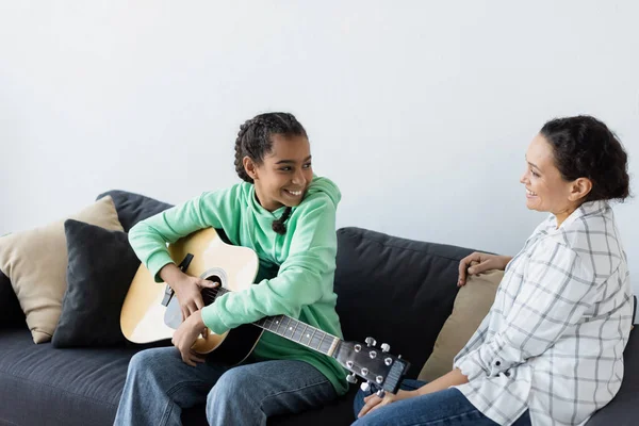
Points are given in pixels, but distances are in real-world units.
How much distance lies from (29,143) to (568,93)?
2.37m

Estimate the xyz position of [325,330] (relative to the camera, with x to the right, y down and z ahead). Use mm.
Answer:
(15, 308, 2277)

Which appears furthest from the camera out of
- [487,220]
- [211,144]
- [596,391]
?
[211,144]

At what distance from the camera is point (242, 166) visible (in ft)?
7.74

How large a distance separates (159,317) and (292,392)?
55 cm

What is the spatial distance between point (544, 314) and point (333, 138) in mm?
1275

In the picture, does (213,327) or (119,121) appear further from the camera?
(119,121)

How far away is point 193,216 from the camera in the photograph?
2.46 meters

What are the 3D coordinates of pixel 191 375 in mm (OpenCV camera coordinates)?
(-325, 412, 2207)

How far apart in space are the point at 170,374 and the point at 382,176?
100cm

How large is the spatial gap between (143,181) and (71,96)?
500 millimetres

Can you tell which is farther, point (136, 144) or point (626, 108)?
point (136, 144)

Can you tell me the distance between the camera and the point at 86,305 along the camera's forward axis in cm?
261

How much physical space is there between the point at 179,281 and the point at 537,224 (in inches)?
40.4

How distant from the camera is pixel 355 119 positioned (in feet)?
9.27

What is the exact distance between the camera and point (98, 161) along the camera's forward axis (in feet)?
11.6

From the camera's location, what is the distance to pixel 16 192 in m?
3.86

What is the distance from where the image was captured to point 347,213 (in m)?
2.92

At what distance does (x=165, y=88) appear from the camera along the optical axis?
3293 millimetres

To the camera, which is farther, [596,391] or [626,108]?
[626,108]

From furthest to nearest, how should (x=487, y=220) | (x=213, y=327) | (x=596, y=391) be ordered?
1. (x=487, y=220)
2. (x=213, y=327)
3. (x=596, y=391)

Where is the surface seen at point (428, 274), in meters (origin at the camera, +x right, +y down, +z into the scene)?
(0.30, 0.17, 2.43)

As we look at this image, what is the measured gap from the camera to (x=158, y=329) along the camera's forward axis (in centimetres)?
243
